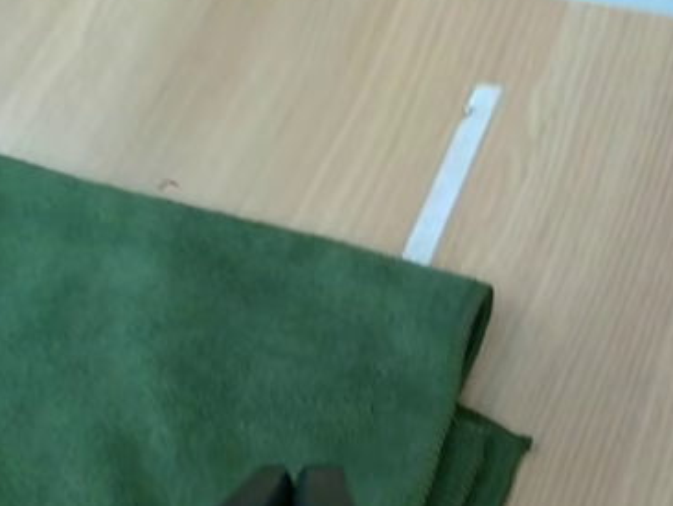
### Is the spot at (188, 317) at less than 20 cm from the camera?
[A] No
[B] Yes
A

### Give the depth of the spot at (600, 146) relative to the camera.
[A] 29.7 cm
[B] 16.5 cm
A

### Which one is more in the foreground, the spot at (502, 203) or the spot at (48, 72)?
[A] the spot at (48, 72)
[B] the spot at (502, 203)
B

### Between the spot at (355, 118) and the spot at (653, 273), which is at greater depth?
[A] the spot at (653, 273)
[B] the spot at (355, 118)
B

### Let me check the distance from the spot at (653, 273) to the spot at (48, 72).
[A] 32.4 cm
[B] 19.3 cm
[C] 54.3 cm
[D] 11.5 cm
A

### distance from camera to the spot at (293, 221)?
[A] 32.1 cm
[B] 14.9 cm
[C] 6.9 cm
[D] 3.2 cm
A

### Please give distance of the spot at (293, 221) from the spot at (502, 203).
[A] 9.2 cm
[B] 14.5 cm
A

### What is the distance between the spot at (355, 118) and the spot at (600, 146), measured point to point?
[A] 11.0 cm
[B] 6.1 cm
A

